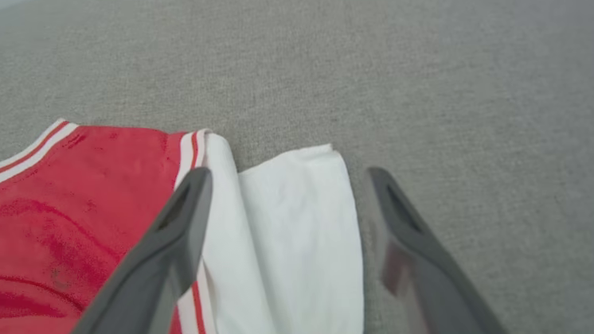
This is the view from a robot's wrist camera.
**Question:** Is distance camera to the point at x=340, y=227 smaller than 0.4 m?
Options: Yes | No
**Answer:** Yes

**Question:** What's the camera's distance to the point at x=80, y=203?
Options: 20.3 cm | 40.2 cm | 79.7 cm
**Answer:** 20.3 cm

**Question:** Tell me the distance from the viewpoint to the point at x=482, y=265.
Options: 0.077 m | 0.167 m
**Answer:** 0.167 m

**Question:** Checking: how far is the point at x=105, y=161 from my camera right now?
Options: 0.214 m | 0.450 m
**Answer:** 0.214 m

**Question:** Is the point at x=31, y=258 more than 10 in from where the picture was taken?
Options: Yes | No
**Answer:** No

